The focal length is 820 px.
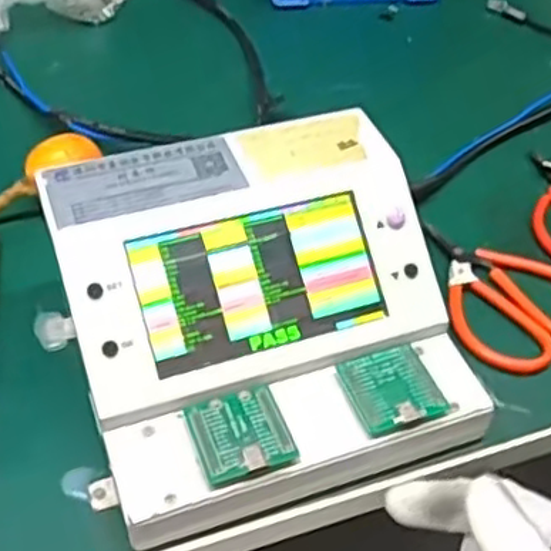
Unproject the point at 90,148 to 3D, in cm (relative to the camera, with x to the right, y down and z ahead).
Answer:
(-10.5, -7.2, 46.7)

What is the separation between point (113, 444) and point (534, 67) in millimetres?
445

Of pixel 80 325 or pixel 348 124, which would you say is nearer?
pixel 80 325

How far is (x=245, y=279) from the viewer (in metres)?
0.373

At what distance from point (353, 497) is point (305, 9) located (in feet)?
1.403

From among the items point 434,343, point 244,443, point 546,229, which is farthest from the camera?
point 546,229

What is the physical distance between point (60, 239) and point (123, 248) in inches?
1.05

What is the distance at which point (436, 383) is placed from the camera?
0.370 meters

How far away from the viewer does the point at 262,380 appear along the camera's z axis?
36.6 centimetres

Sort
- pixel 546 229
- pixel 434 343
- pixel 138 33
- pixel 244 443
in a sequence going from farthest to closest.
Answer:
pixel 138 33 > pixel 546 229 > pixel 434 343 > pixel 244 443

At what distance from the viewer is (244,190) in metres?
0.381

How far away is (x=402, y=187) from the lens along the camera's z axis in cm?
39.4

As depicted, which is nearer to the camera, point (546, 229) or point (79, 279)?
point (79, 279)

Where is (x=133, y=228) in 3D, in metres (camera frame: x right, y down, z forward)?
(-0.063, -0.021, 0.363)

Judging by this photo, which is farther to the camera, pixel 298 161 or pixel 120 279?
pixel 298 161

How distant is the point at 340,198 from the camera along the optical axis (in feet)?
1.274

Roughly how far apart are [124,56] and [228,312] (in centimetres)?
31.1

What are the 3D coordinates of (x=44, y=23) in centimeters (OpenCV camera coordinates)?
(-17.5, -19.1, 62.6)

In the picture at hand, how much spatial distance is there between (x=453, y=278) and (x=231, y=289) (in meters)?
0.141

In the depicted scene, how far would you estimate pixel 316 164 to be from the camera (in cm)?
39.6

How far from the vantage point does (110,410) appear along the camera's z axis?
347 mm

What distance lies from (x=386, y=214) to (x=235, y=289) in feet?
0.268

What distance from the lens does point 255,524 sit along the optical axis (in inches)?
13.66
